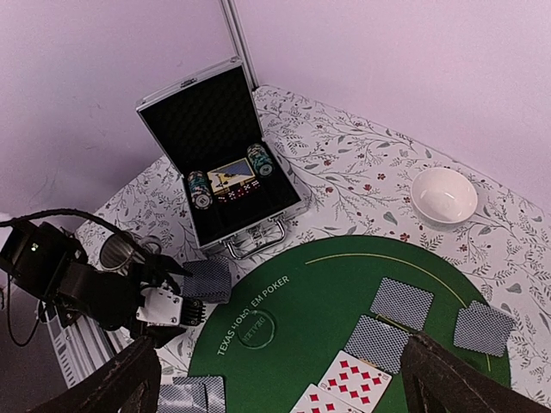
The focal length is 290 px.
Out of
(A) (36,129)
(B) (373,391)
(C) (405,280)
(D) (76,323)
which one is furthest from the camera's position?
(A) (36,129)

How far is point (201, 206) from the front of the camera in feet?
1.887

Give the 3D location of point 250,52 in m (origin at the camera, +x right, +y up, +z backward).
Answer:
(-0.081, 0.465, -0.809)

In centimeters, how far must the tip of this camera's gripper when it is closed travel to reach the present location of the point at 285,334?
34.1

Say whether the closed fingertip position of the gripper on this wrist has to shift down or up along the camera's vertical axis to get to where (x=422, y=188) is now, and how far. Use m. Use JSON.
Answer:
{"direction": "up", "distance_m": 0.080}

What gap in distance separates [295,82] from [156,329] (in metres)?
0.686

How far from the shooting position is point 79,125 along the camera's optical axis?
0.600 m

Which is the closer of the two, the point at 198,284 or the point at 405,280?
the point at 405,280

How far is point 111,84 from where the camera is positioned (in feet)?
1.999

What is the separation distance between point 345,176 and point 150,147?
55.3cm

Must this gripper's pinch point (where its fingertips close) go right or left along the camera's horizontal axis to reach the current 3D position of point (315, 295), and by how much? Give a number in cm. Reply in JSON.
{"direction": "right", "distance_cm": 5.8}

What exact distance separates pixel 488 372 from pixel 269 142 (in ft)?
2.076

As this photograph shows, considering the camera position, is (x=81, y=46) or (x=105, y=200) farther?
(x=105, y=200)

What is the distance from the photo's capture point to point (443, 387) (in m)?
0.066

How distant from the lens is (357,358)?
358mm

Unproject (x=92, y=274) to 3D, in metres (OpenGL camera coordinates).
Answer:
(-0.182, -0.069, -0.245)

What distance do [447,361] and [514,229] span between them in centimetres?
51.3

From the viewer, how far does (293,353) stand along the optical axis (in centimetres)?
38.4

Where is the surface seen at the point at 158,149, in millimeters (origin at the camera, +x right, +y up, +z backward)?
(-345, 163, -803)

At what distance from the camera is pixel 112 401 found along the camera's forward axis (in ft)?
0.203

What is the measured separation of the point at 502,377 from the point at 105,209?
887 mm

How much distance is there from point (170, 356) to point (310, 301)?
24.5 centimetres

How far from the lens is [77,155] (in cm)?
63.3

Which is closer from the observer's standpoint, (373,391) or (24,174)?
(373,391)

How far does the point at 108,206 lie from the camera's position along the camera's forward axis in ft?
2.215

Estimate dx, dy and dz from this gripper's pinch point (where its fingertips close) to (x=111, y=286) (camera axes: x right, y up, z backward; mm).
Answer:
(-171, -32, -168)

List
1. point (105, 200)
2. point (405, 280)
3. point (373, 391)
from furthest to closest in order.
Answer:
1. point (105, 200)
2. point (405, 280)
3. point (373, 391)
